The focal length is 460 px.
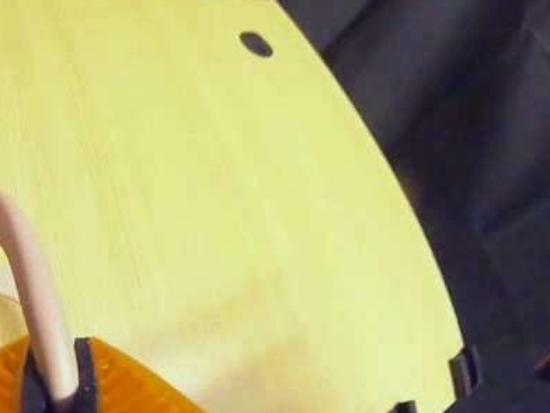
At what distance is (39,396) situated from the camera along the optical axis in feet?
0.307

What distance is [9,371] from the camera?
0.336 ft

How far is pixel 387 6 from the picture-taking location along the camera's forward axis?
2.528 ft

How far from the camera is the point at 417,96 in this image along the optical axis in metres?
0.883

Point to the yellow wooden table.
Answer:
(148, 159)

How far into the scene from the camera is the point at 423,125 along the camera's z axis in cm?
91.3
